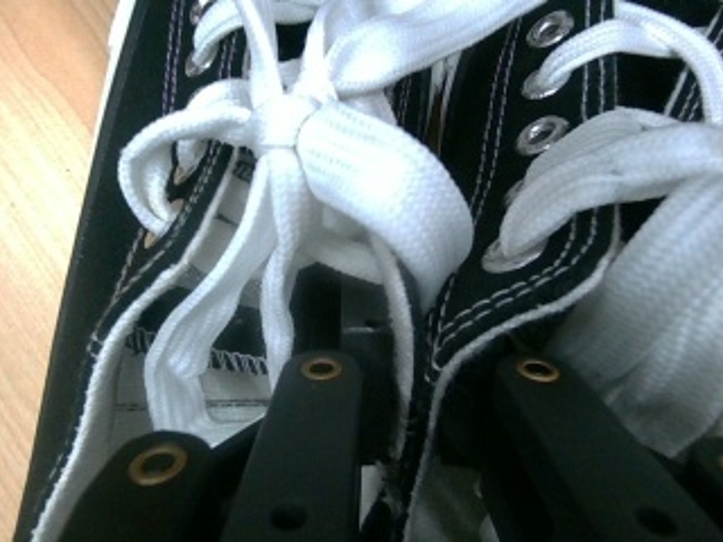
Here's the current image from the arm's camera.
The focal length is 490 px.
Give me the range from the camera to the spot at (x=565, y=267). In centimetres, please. roughly 7.7 centimetres
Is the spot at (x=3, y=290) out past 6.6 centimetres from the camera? yes
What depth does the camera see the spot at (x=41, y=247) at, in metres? roughly 0.151 metres
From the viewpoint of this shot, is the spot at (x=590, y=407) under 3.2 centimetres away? no
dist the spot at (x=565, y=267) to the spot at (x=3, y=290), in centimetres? roughly 16.0 centimetres
